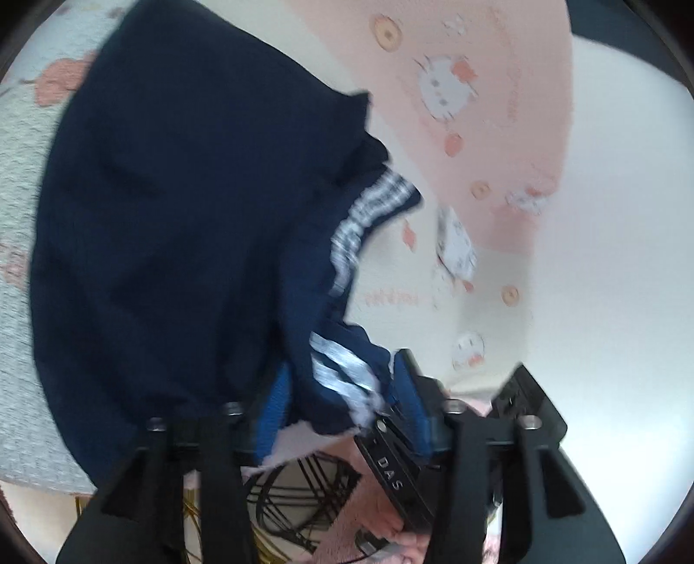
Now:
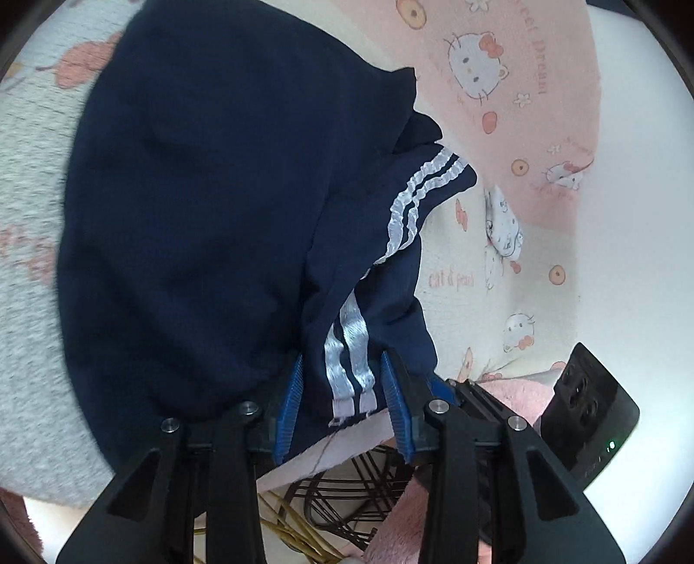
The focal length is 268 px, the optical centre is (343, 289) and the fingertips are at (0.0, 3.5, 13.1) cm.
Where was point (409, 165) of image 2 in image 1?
[354, 190]
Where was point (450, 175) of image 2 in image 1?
[394, 201]
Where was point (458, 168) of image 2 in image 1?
[404, 193]
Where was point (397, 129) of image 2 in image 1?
[345, 153]
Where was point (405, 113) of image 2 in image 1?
[355, 137]
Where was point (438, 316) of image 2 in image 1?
[378, 334]
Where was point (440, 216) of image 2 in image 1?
[383, 237]
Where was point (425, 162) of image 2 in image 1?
[368, 188]
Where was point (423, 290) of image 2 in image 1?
[360, 308]
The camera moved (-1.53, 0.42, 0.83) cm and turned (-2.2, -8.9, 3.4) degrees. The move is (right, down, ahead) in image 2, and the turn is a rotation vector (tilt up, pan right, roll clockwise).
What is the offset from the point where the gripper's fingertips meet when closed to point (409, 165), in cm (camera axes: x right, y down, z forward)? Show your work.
Same point in image 1: (354, 190)
Lens distortion: too large to triangulate
Depth ≈ 13.6 cm
Right of the camera ≈ 3.7 cm
Down from the camera ≈ -7.0 cm
From the fingertips = (right, down, depth) - fingertips = (3.7, -7.0, 13.6) - (0.0, 3.5, 13.1) = (3.7, -10.5, 0.5) cm
If I closed now, would that point be between the fingertips? no
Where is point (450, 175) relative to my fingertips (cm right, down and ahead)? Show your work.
Same point in image 1: (394, 201)
Lens distortion: too large to triangulate
Depth ≈ 15.0 cm
Right of the camera ≈ 6.8 cm
Down from the camera ≈ -7.2 cm
From the fingertips = (right, down, depth) - fingertips = (6.8, -7.2, 15.0) - (0.0, 3.5, 13.1) = (6.8, -10.7, 1.9) cm
If I closed now, would that point be between the fingertips? no
